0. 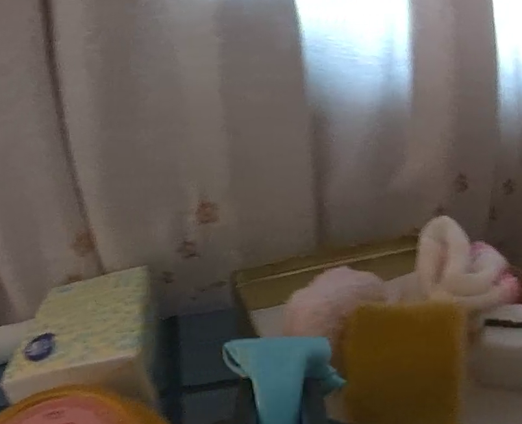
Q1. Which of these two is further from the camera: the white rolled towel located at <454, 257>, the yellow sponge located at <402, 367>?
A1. the white rolled towel

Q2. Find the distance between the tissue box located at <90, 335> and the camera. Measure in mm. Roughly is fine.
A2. approx. 218 mm

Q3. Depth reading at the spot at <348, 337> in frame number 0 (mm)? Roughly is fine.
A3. approx. 182 mm

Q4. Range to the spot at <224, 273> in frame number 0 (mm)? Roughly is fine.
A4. approx. 343 mm

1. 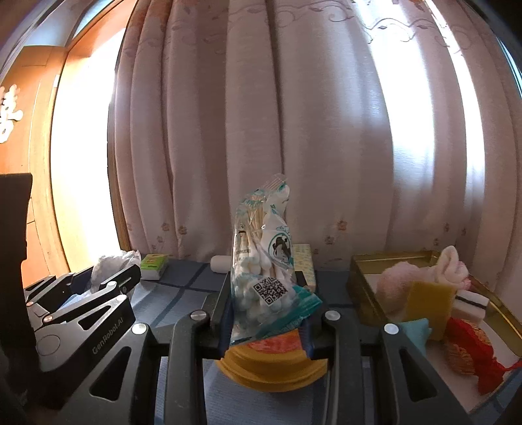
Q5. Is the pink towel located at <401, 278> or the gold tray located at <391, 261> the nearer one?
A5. the pink towel

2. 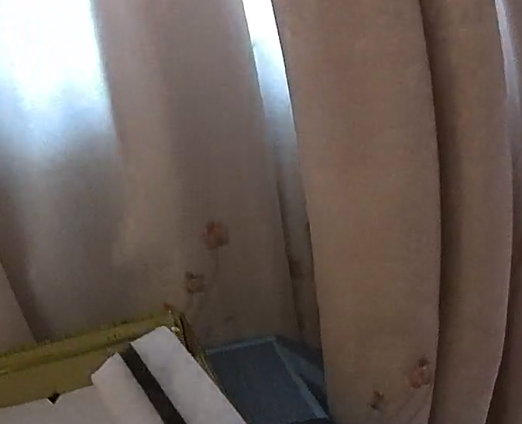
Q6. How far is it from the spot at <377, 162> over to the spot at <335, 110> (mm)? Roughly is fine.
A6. approx. 29 mm

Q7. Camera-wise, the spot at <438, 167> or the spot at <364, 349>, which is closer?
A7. the spot at <438, 167>

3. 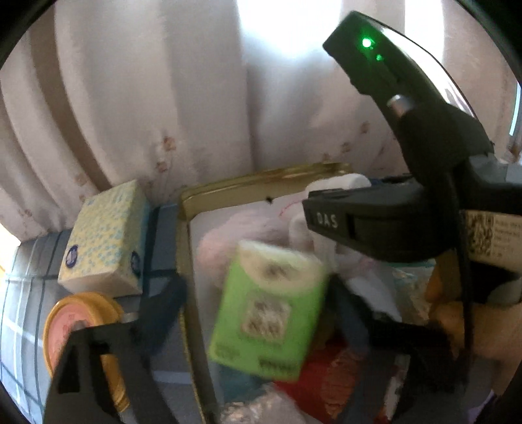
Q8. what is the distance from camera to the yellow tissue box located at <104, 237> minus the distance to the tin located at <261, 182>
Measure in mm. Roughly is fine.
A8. approx. -68 mm

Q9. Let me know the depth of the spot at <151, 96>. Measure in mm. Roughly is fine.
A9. approx. 145 mm

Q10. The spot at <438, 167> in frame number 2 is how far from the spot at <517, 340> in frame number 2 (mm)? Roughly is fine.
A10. approx. 177 mm

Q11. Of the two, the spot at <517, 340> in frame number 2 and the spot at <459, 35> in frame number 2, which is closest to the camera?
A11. the spot at <459, 35> in frame number 2

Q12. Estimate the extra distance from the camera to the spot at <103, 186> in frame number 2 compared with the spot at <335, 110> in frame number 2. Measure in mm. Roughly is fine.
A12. approx. 89 mm

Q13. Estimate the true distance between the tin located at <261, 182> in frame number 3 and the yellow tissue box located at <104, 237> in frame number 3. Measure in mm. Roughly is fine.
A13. approx. 178 mm

